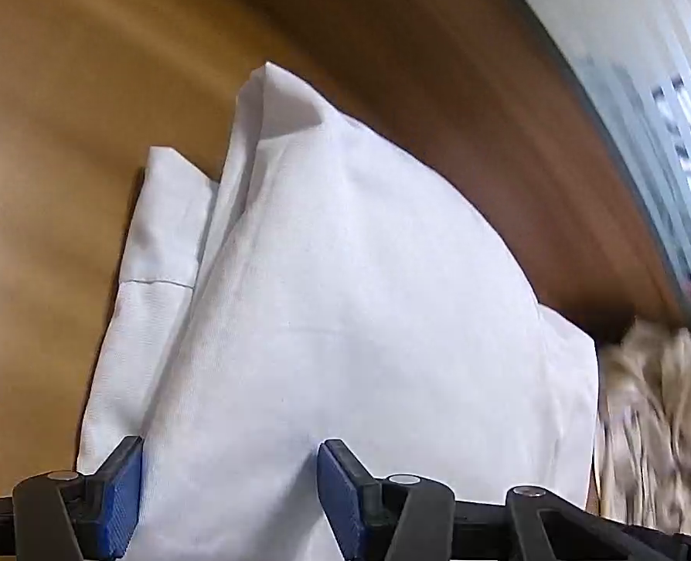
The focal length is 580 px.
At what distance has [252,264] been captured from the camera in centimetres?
15.1

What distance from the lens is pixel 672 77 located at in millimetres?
343

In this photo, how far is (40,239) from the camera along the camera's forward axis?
0.562 feet

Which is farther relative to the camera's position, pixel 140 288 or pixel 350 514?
pixel 140 288

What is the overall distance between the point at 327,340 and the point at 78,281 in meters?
0.086

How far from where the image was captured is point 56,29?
0.677 ft

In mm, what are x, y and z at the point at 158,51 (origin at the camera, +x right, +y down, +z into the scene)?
(-84, -109, 248)

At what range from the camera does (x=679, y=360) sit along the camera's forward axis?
1.899 feet

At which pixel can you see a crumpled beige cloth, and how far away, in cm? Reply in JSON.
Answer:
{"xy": [684, 415], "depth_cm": 55.0}

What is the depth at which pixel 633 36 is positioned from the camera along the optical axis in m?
0.324

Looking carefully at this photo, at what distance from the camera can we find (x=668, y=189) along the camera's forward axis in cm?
42.3

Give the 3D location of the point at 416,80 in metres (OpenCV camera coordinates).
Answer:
(0.049, -0.127, 0.357)

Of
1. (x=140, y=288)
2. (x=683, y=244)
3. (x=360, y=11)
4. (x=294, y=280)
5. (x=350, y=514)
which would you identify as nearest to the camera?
(x=350, y=514)

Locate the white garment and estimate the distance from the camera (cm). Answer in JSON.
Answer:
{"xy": [352, 291], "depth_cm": 16.6}

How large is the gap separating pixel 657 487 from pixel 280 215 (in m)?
0.575

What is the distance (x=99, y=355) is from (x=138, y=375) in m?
0.016

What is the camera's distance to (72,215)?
0.184m

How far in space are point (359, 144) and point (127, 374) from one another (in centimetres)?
10.3

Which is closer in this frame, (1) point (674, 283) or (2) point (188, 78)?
(2) point (188, 78)
